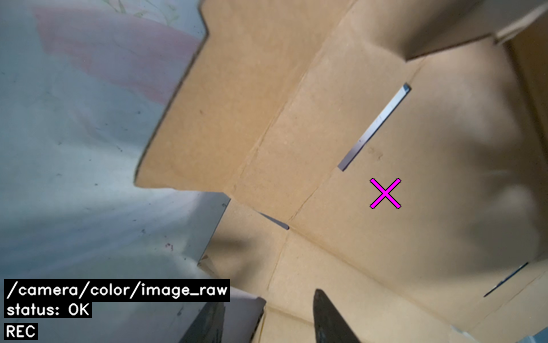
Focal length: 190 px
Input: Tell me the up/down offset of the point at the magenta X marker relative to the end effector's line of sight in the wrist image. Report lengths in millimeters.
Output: up 23 mm
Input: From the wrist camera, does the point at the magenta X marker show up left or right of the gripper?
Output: right
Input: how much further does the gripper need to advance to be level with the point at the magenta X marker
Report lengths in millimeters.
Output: 52 mm
